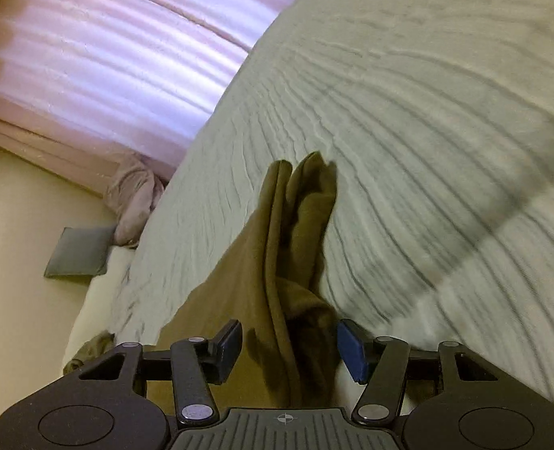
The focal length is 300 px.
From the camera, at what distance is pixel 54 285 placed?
1369 mm

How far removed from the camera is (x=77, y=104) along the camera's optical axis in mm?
1621

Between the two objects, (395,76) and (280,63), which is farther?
(280,63)

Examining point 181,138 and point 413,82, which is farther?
point 181,138

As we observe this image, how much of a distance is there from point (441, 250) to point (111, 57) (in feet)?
6.866

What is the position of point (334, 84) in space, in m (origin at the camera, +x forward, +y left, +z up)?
(0.387, -0.079, 0.201)

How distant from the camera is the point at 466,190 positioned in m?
0.150

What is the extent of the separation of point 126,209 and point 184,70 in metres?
1.013

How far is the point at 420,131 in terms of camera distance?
0.204 m

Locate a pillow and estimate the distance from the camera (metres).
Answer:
(81, 253), 1.507 metres

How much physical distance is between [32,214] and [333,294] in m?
2.173

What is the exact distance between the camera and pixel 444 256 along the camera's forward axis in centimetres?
14.9

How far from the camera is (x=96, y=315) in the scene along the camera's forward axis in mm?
1278

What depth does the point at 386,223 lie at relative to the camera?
0.197m

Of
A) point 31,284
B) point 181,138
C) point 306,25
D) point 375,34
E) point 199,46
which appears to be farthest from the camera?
point 181,138

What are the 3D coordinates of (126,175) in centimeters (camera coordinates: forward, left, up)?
(188.6, 104.3, 36.0)

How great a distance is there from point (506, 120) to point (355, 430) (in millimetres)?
187

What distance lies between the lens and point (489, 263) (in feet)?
0.403

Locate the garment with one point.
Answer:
(282, 264)
